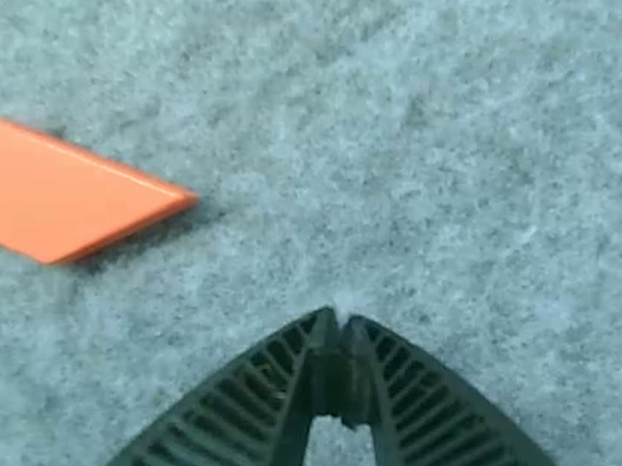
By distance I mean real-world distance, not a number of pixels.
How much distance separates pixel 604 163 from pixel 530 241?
0.02m

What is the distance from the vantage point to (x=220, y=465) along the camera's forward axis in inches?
3.58

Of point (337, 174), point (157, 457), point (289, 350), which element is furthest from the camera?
point (337, 174)

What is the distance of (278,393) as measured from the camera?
105mm

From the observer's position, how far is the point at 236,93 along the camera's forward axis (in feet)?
0.49

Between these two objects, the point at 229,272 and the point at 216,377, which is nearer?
the point at 216,377

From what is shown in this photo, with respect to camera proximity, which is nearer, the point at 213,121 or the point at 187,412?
the point at 187,412

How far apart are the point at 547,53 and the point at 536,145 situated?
0.02m

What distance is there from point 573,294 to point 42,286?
0.386 ft

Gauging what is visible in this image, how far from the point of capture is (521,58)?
13.3cm

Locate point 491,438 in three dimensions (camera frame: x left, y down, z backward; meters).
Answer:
(-0.025, 0.029, -0.094)

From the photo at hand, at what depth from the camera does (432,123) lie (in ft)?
0.46

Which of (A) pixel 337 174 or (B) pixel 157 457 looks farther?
(A) pixel 337 174

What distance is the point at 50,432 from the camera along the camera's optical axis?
164 mm

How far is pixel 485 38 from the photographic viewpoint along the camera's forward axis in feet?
0.44

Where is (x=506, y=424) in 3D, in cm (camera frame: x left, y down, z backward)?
(-2.7, 2.7, -9.4)

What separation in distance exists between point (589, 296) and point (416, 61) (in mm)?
60

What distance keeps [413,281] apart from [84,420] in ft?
0.27

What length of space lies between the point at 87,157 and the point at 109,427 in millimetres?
61

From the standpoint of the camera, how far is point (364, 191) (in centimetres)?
14.3

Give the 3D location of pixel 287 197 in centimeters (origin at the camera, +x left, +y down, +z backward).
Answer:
(0.5, -0.8, -14.8)

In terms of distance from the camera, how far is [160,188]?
144mm

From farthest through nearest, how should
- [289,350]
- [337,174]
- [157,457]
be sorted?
[337,174] > [289,350] > [157,457]
